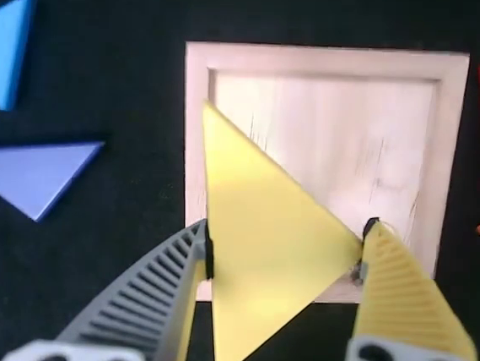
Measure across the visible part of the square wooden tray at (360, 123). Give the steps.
Physical size ≈ 12.0 cm
Opposite edges: (186, 122), (451, 164)
Size in the image = sqrt((451 - 186)^2 + (164 - 122)^2) = 268 px
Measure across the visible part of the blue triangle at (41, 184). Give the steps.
Physical size ≈ 3.0 cm
Opposite edges: (39, 146), (43, 214)
Size in the image = sqrt((43 - 39)^2 + (214 - 146)^2) = 68 px
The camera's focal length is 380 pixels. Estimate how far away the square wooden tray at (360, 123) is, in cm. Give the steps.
Depth = focal length * physical size / size in the image = 380 * 12.0 / 268 = 17.0 cm
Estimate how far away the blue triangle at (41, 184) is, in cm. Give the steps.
Depth = focal length * physical size / size in the image = 380 * 3.0 / 68 = 16.8 cm
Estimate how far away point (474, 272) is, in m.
0.189
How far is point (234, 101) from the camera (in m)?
0.166
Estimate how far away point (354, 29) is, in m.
0.160
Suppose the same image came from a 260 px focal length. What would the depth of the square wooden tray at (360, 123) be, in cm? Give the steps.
Depth = focal length * physical size / size in the image = 260 * 12.0 / 268 = 11.6 cm
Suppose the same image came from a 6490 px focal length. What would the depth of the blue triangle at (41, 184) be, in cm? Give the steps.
Depth = focal length * physical size / size in the image = 6490 * 3.0 / 68 = 286.3 cm
